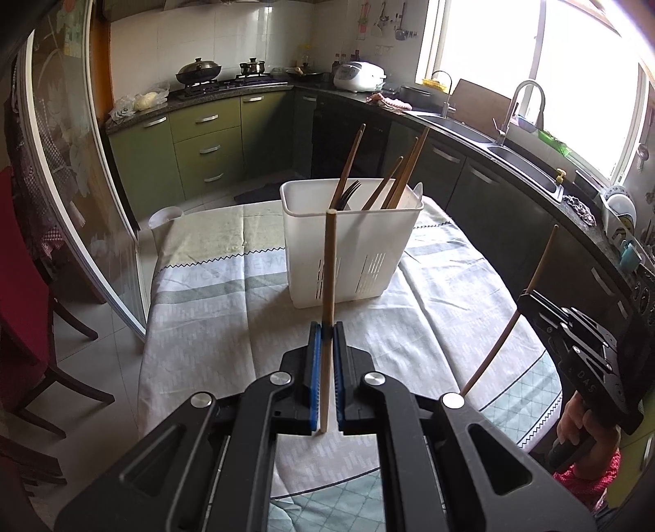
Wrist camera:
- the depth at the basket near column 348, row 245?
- Close to 0.261 metres.
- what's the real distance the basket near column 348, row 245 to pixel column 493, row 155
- They're about 0.892 metres apart.
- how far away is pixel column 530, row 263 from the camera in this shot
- 0.720 metres from the camera.
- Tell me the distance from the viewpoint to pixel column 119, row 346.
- It's roughly 0.904 metres from the lens.
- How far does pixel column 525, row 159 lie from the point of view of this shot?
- Close to 0.880 metres.
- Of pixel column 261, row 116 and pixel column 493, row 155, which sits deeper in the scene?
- Pixel column 261, row 116 is further.
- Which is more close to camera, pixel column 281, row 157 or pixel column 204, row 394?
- It looks like pixel column 204, row 394 is nearer.
